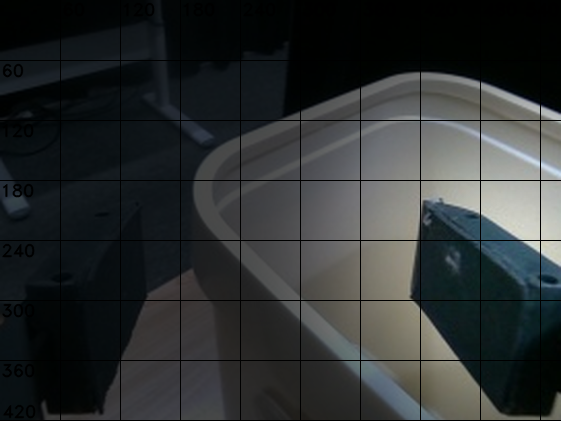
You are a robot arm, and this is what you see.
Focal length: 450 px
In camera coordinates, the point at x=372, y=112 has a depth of 9.0 inches.
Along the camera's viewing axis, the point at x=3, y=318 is 2.4 inches out.
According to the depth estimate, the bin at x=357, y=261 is 10.9 inches from the camera.
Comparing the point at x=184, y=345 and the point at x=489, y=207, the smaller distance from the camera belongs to the point at x=489, y=207.
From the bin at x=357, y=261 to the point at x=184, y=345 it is 9.1 inches.
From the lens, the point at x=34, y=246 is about 50.8 inches away.
